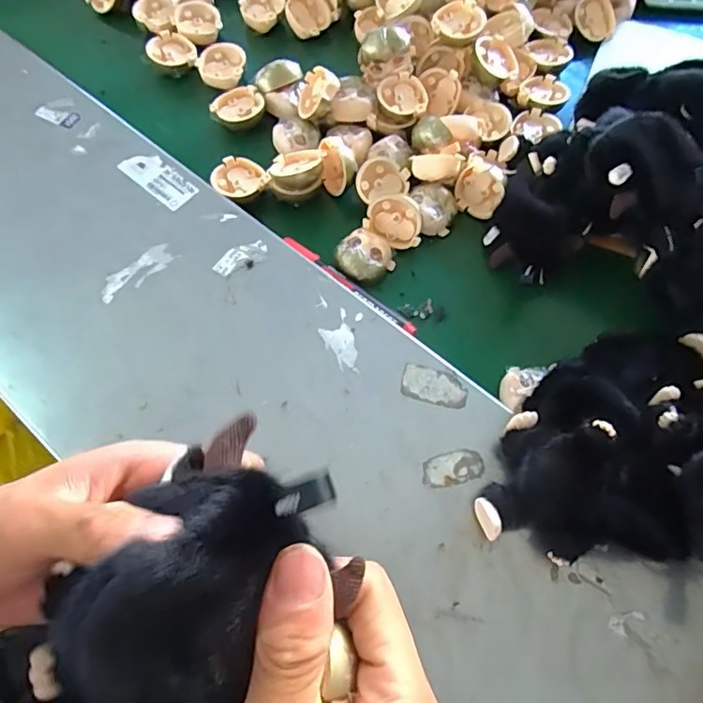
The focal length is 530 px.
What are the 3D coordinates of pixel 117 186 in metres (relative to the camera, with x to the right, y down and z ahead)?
(-0.211, -0.149, 0.476)

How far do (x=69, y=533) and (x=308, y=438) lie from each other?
214 mm

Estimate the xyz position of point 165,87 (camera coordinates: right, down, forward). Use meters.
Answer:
(-0.199, -0.282, 0.564)

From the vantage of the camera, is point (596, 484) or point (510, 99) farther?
point (510, 99)

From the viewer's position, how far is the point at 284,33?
0.589m

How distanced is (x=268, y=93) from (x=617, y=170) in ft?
1.094

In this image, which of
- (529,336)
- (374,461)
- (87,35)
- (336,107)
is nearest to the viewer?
(374,461)

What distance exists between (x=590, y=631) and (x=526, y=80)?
49.8 centimetres

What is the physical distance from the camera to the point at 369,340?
0.412 m

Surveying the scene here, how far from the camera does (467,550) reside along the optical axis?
0.346 meters

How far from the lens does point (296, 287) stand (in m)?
0.428

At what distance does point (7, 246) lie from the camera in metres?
0.469

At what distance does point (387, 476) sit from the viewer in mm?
367

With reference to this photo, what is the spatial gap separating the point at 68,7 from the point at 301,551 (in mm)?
744

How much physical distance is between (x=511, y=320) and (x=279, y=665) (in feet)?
1.167

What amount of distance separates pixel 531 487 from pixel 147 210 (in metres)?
0.385

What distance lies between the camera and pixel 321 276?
0.435 metres

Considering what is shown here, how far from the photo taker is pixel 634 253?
18.11 inches

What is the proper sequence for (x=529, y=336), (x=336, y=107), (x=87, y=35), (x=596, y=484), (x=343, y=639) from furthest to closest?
(x=87, y=35) > (x=336, y=107) > (x=529, y=336) > (x=596, y=484) > (x=343, y=639)

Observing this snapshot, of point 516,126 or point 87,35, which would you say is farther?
point 87,35

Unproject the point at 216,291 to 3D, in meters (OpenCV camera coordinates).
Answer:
(-0.110, -0.049, 0.430)

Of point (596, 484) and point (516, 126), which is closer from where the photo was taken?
point (596, 484)

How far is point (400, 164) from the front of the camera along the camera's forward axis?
490 millimetres
